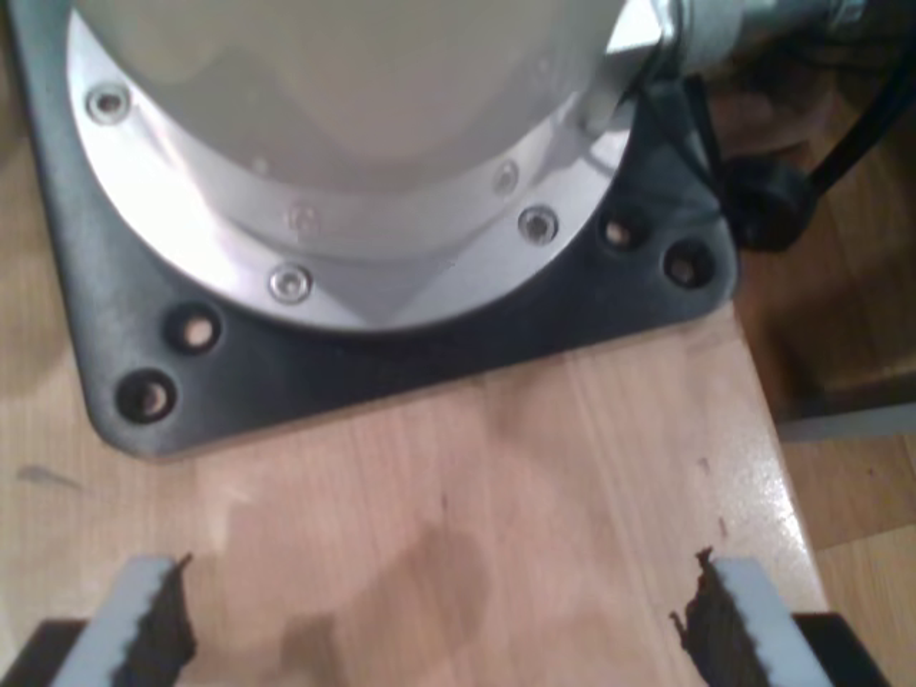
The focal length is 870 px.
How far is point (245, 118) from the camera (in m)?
0.13
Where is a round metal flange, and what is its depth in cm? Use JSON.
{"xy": [475, 232], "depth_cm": 18.6}
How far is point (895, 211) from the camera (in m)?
1.07
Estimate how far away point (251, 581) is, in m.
0.19
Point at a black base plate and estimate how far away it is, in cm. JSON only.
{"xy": [268, 372], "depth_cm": 18.9}
